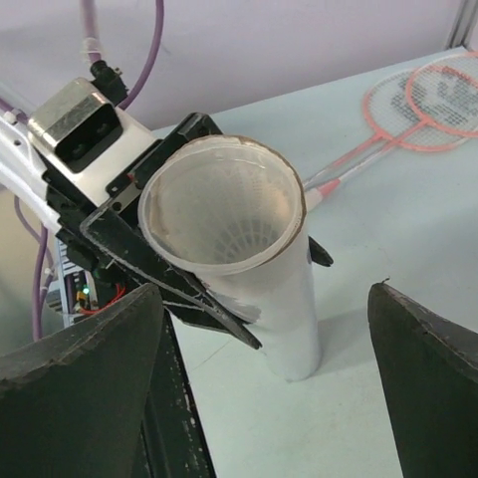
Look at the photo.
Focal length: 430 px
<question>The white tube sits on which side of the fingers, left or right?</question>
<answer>left</answer>
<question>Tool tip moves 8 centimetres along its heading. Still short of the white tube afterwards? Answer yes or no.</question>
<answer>No</answer>
